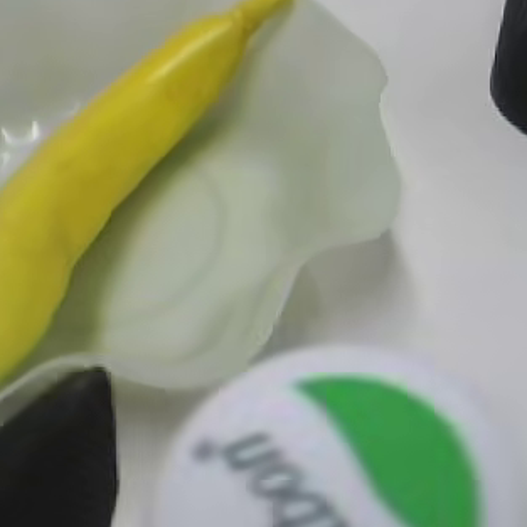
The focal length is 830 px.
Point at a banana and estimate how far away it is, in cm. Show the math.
Position in the image: (74, 196)
Opposite edges: (44, 141), (123, 199)
Span in pixels = sqrt((123 - 44)**2 + (199 - 141)**2) = 98 px
True span ~ 3.2 cm
Distance = focal length * true span / span in pixels = 830 * 3.2 / 98 = 27.1 cm
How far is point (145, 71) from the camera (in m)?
0.297
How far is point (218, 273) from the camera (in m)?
0.282
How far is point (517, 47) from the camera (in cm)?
34.3
